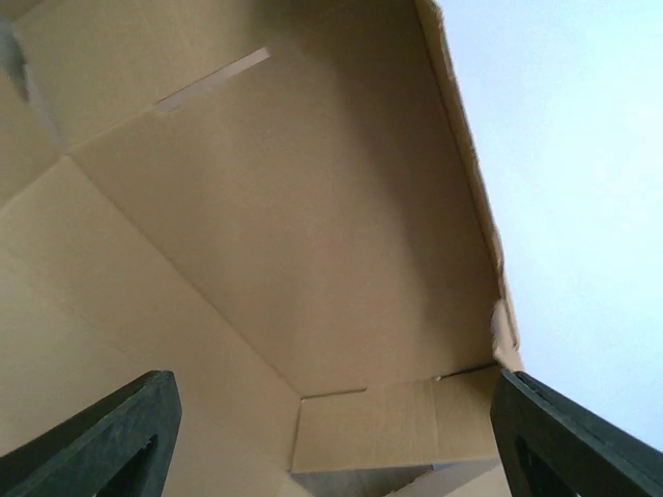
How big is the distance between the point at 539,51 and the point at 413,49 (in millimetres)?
482

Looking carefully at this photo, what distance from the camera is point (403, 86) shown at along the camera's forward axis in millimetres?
169

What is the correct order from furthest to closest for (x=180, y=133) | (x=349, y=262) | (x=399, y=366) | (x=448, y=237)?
(x=399, y=366) → (x=349, y=262) → (x=448, y=237) → (x=180, y=133)

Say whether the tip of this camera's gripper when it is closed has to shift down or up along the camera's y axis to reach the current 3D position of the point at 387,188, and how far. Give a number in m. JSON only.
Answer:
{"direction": "up", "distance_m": 0.064}

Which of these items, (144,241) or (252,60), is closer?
(252,60)

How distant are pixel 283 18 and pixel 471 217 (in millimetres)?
127

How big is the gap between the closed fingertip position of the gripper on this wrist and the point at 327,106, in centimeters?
12.9

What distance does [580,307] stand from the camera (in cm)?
51.4

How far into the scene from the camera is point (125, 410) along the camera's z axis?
0.235 ft

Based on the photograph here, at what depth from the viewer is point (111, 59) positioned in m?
0.184

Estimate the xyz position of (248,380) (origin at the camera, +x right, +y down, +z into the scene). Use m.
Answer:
(-0.060, 0.097, 0.295)

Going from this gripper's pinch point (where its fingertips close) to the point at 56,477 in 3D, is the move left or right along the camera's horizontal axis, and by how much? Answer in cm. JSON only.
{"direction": "left", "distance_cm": 3.9}

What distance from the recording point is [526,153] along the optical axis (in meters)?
0.543

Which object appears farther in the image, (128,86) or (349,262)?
(349,262)

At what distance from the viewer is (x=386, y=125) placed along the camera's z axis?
18.1cm

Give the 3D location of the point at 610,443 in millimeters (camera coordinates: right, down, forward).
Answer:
(43, 30, 61)

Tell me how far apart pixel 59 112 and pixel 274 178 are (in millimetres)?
114

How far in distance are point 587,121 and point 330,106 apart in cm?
47.0

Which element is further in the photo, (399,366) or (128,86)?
(399,366)

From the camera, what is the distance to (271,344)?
29.9 centimetres

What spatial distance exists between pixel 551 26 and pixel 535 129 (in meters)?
0.134

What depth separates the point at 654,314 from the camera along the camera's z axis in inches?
18.71

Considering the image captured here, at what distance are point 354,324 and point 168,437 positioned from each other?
0.193 metres

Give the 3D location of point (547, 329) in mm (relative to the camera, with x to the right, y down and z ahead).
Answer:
(291, 109, 535)

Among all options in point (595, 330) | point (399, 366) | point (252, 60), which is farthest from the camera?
point (595, 330)

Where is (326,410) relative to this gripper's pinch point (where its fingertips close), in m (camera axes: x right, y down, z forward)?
(-0.004, 0.097, 0.231)

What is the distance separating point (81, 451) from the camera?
0.195 feet
